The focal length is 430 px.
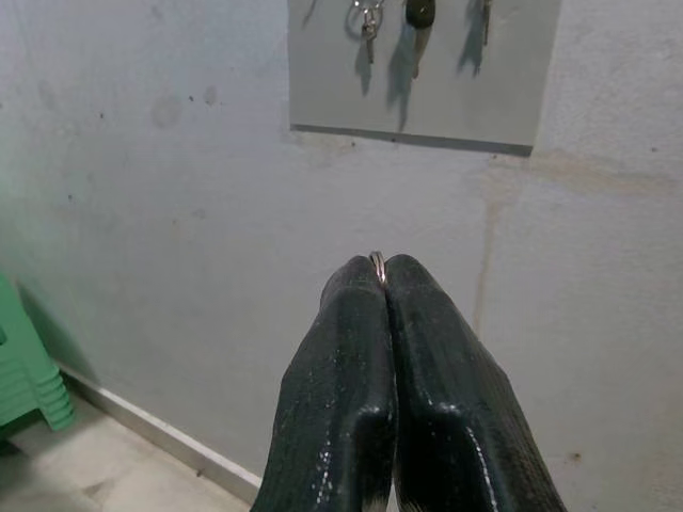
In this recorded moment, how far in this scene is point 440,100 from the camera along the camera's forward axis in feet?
1.48

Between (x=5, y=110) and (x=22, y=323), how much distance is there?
1.668ft

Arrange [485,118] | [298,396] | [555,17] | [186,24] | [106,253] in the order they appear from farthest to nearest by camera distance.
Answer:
[106,253], [186,24], [485,118], [555,17], [298,396]

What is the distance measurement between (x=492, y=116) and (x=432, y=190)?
0.337ft

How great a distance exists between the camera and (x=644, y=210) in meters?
0.40

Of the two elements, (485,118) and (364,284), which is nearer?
(364,284)

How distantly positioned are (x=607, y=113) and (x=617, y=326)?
0.21m

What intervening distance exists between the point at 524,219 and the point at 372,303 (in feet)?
1.40

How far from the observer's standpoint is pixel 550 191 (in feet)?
1.42

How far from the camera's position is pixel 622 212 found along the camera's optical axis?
1.329 ft

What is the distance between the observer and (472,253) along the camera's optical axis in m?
0.50

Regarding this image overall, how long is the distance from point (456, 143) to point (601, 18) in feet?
0.53

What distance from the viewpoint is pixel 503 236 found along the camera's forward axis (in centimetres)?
47.2

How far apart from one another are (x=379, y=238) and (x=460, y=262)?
107 mm

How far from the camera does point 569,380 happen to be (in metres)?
0.49

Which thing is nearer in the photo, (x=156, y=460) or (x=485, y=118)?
(x=485, y=118)

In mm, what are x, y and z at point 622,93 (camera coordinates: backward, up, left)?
(-374, 138, -245)

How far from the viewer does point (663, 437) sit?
0.46 meters

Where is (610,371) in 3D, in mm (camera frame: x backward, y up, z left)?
(-459, -128, -288)

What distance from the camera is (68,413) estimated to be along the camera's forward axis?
1122 mm

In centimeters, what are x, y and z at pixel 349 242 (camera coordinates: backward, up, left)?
(-58.1, 1.3, -1.0)

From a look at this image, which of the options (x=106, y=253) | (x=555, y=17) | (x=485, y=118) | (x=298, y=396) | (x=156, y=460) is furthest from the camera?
(x=156, y=460)

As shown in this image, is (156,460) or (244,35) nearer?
(244,35)
